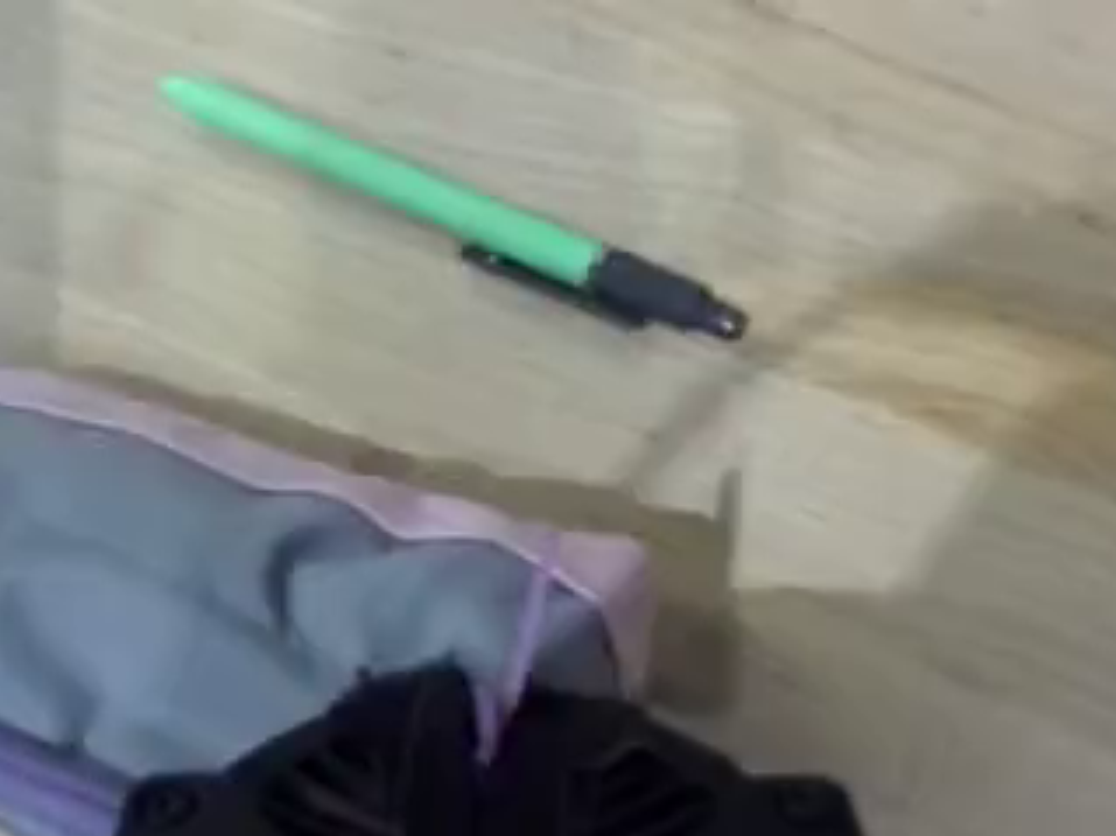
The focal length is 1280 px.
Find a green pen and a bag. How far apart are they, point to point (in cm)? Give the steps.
Green pen: pixel (519, 246), depth ~ 27.7 cm
Bag: pixel (85, 589), depth ~ 23.9 cm
Difference in the image plane ~ 11.1 cm
Depth difference = 27.7 - 23.9 = 3.8 cm
Total distance = sqrt(difference in the image plane**2 + depth difference**2) = sqrt(11.1**2 + 3.8**2) = 11.7 cm
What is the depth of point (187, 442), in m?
0.267
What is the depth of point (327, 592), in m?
0.232
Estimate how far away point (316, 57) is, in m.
0.291
